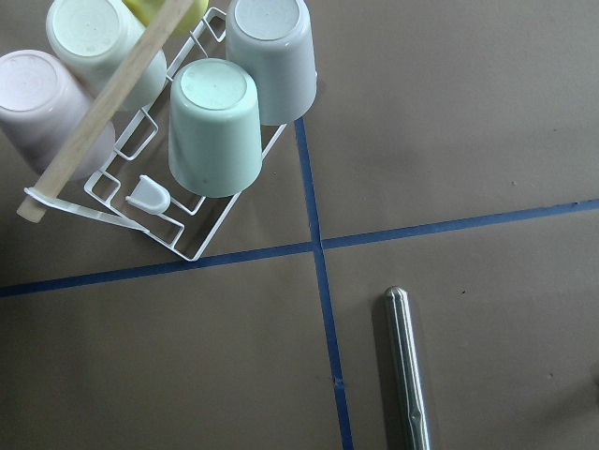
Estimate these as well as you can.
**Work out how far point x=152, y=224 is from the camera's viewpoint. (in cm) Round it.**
43 cm

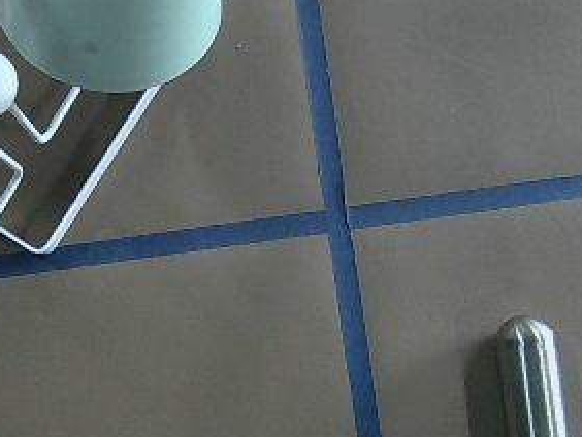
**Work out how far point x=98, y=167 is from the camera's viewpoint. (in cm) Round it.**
39 cm

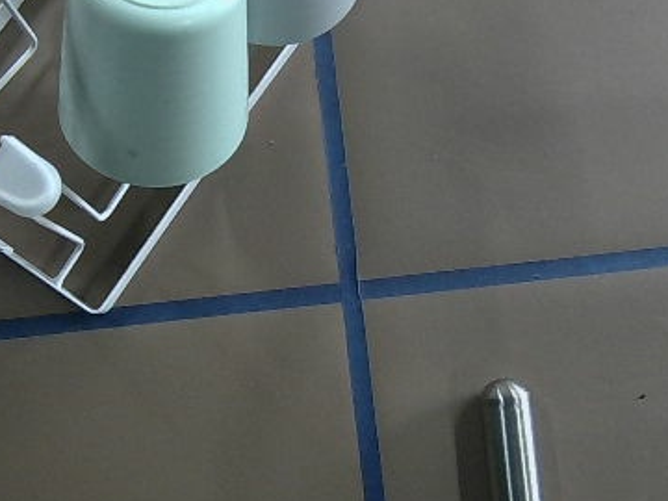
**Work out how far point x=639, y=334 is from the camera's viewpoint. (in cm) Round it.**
43 cm

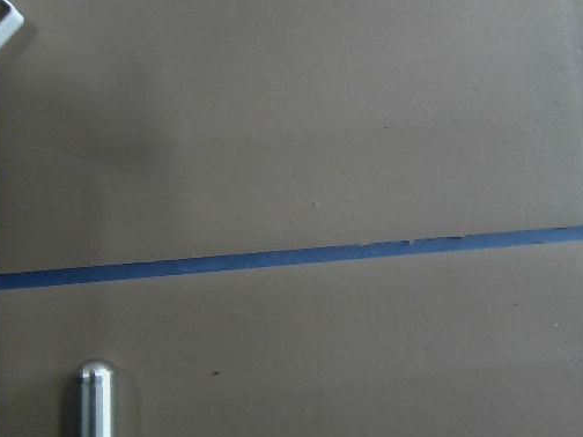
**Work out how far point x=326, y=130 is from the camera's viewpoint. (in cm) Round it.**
36 cm

